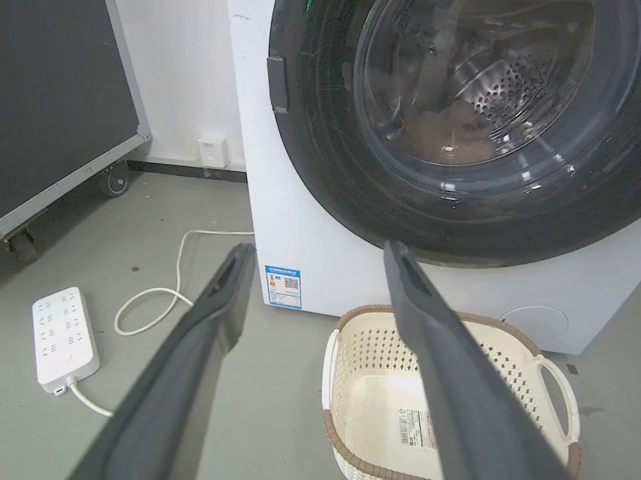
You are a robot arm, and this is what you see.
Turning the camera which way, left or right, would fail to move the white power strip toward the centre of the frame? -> right
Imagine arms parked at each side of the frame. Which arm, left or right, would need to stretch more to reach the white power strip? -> right
